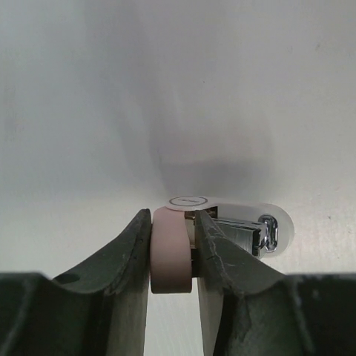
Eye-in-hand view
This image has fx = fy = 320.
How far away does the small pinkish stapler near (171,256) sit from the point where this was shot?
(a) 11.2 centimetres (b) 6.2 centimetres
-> a
